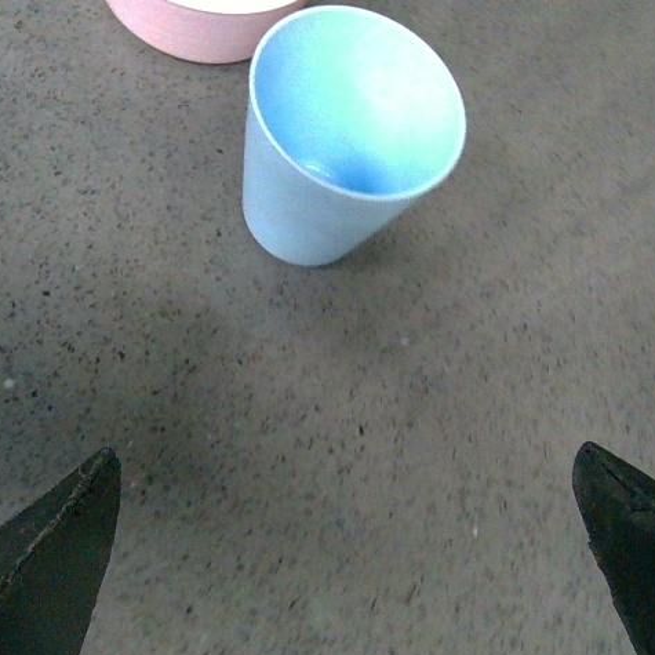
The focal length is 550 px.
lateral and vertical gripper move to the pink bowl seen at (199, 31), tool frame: left 5.4 centimetres / up 6.6 centimetres
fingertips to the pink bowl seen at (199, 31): 22.2 centimetres
